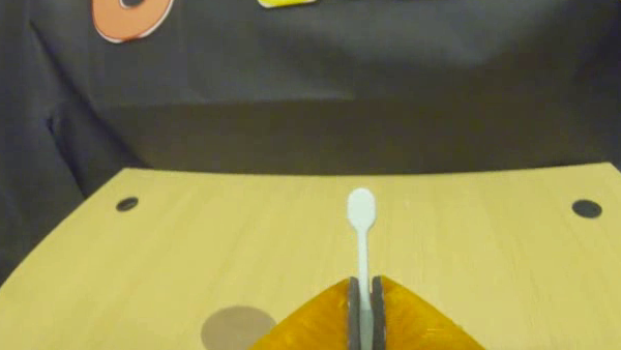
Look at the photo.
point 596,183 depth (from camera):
16.4 in
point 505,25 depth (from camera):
14.5 in
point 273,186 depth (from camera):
24.0 in
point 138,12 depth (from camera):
20.7 in
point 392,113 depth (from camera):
19.9 in
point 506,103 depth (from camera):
17.3 in
